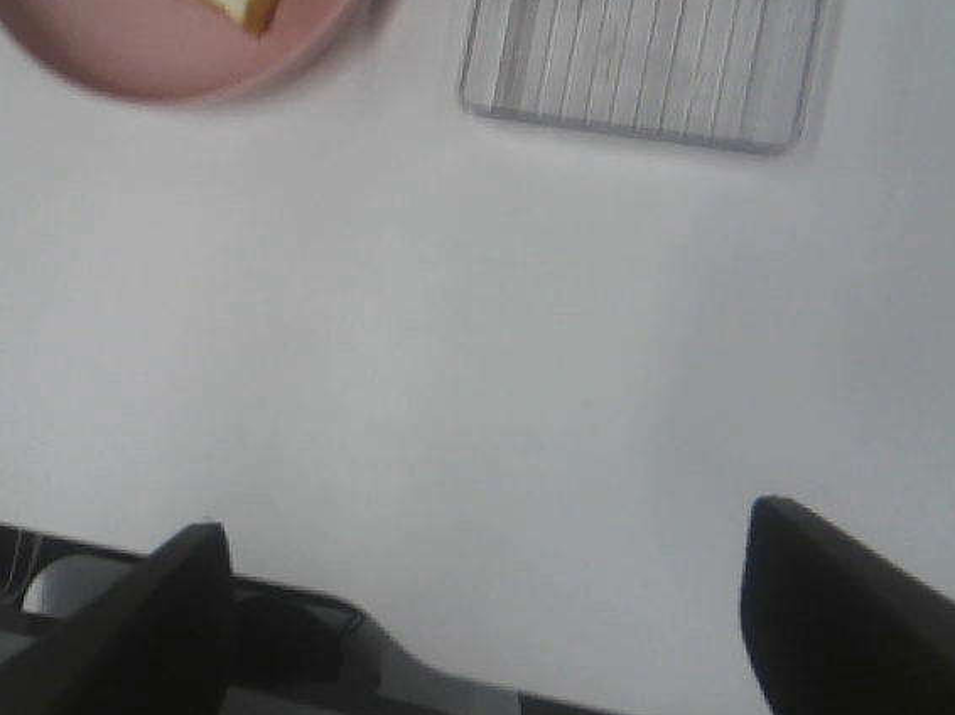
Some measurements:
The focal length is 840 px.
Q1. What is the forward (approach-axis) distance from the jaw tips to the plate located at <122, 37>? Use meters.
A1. about 0.332 m

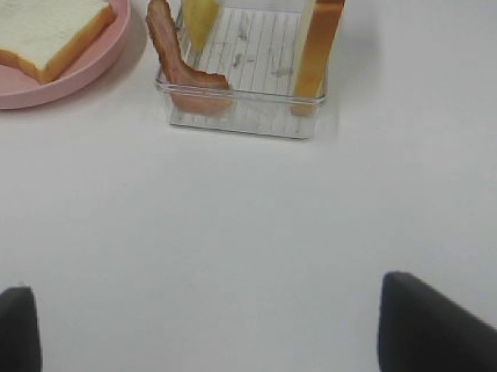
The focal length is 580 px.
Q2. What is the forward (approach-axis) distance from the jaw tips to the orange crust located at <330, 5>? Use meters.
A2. about 0.319 m

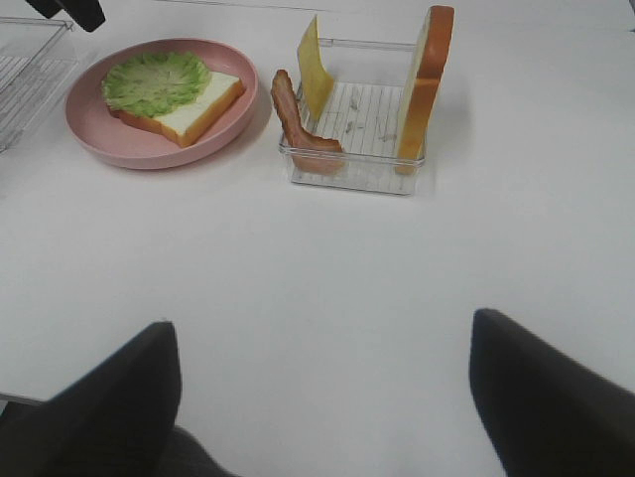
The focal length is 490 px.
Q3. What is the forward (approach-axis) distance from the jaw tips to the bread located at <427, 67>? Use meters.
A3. about 0.319 m

